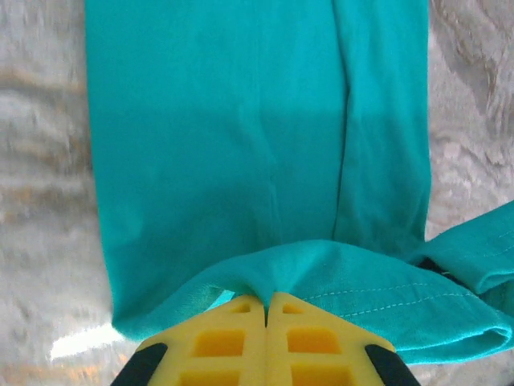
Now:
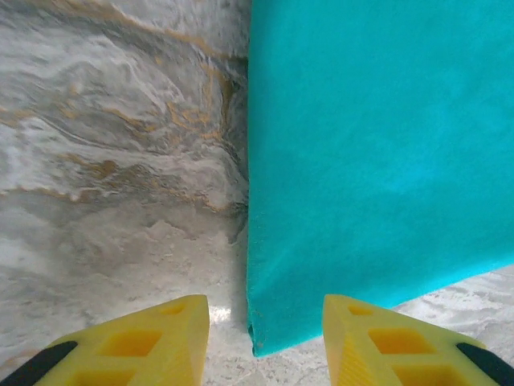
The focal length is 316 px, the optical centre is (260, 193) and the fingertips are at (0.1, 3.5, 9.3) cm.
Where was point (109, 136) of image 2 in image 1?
[26, 170]
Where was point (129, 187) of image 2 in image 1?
[46, 206]
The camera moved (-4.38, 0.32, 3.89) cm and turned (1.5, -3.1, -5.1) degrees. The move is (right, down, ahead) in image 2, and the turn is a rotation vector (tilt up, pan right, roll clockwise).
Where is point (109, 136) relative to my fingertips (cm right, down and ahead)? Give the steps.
In image 1: (26, 170)
Lens distortion: too large to triangulate
Estimated depth ~ 10.0 cm
Right of the camera = (x - centre x) * depth / focal length = (109 - 260) * 10.0 / 316 = -4.8 cm
Down from the camera = (y - centre y) * depth / focal length = (136 - 193) * 10.0 / 316 = -1.8 cm
From the fingertips = (right, down, depth) - fingertips = (-4.8, -1.8, 10.0) - (0.1, 3.5, 9.3) = (-4.9, -5.3, 0.7) cm
Between the fingers? no
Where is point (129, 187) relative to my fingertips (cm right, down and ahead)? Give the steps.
In image 1: (46, 206)
Lens distortion: small
Without the rotation = (46, 206) rotated by (-1.5, 3.1, 5.1) degrees = (69, 196)
Shift in x = 69 - 129 = -60 px
Pixels from centre = 69 - 260 = -191 px
Depth = (focal length * move right - pixels from centre * move ahead) / shift = (316 * (-4.38) - (-191) * 3.89) / (-60) = (-1384.08 - (-742.99)) / (-60) = -641.09 / (-60) = 10.7 cm
Right of the camera = (x - centre x) * depth / focal length = (129 - 260) * 10.7 / 316 = -4.4 cm
Down from the camera = (y - centre y) * depth / focal length = (187 - 193) * 10.7 / 316 = -0.2 cm
From the fingertips = (right, down, depth) - fingertips = (-4.4, -0.2, 10.7) - (0.1, 3.5, 9.3) = (-4.5, -3.7, 1.4) cm
Between the fingers? no
